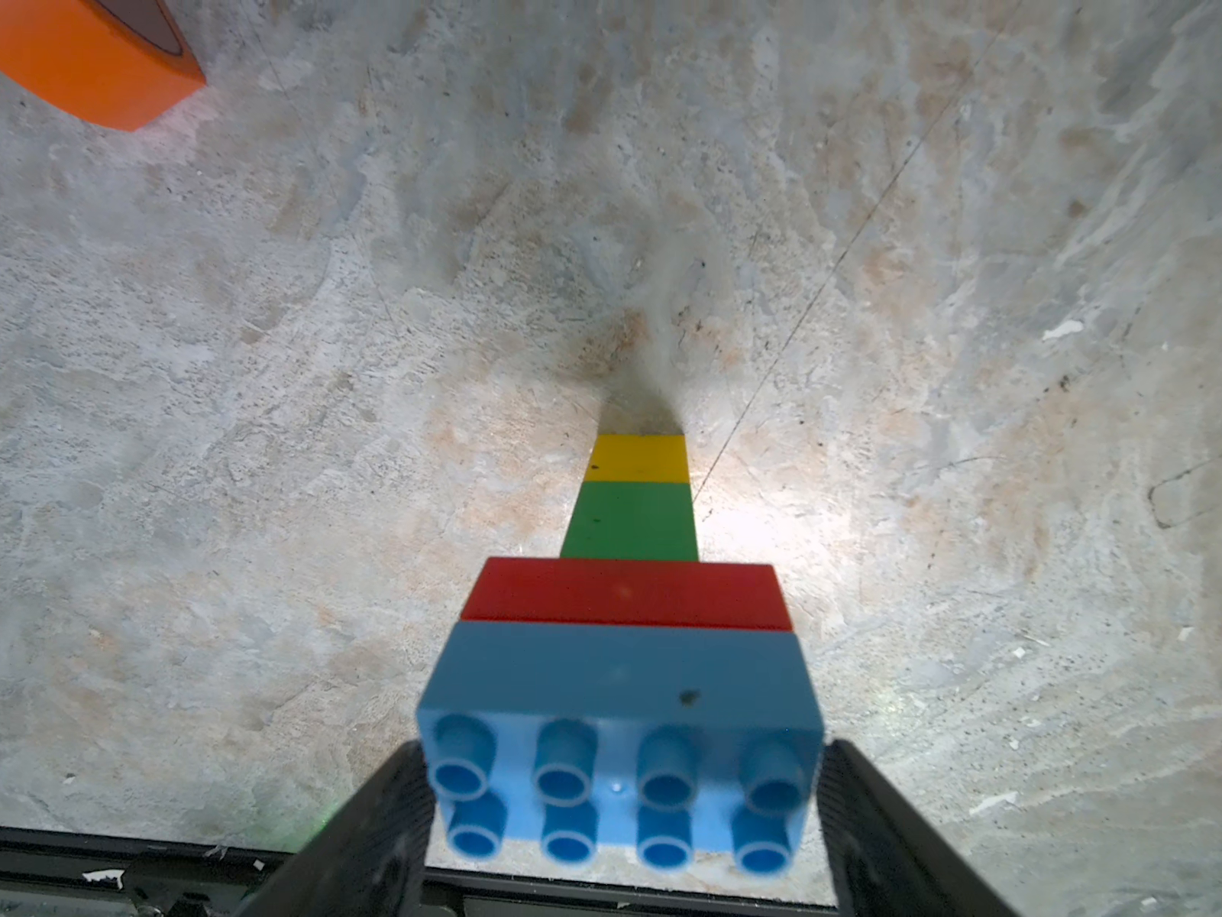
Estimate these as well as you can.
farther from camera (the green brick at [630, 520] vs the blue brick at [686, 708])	the green brick
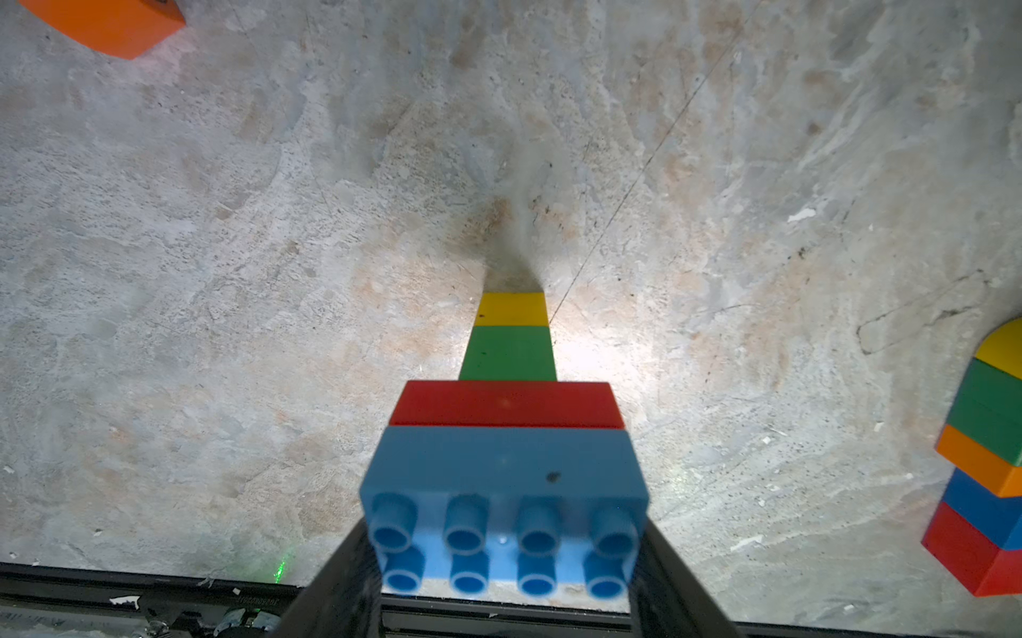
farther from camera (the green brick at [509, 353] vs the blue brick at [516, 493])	the green brick
